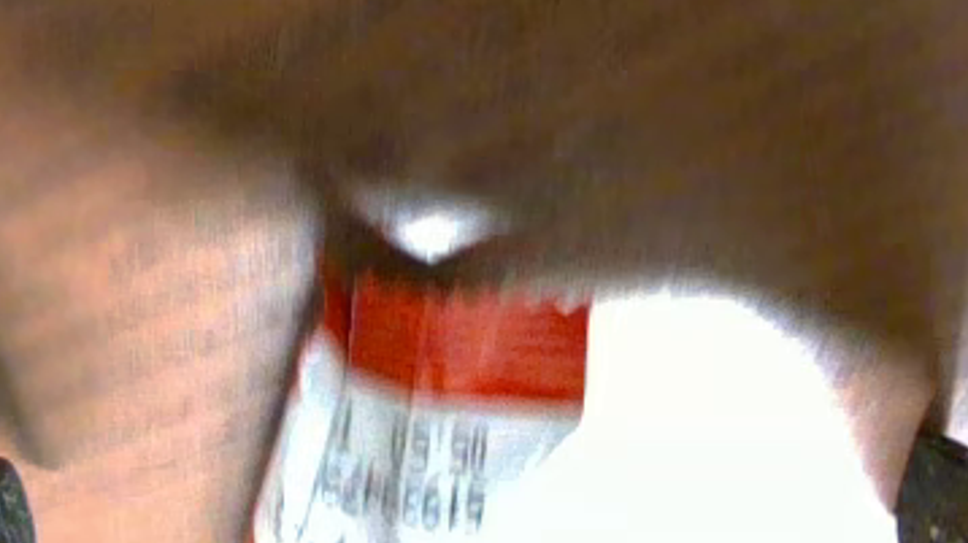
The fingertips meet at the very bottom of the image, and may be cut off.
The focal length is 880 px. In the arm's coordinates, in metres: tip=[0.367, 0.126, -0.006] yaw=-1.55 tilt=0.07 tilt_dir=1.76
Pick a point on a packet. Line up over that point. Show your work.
Packet: pixel (439, 384)
Going straight down, the gripper lands at: (444, 528)
Offset right in the image ≈ -0.001 m
Offset up in the image ≈ 0.020 m
Image right, in the arm's axes = (cos(yaw), sin(yaw)) = (cos(-1.55), sin(-1.55)) = (0.021, -1.000)
Image up, in the arm's axes = (-sin(yaw), cos(yaw)) = (1.000, 0.021)
Move = offset right × image right + offset up × image up = -0.001 × (0.021, -1.000) + 0.020 × (1.000, 0.021) = (0.020, 0.001) m
Goal = tip + move = (0.367, 0.126) + (0.020, 0.001) = (0.387, 0.127) m
Distance to move = √(0.020² + 0.001²) = 0.02002 m
Lined up before the move (within 0.02 m)? 0.02002 ≥ 0.02, so no
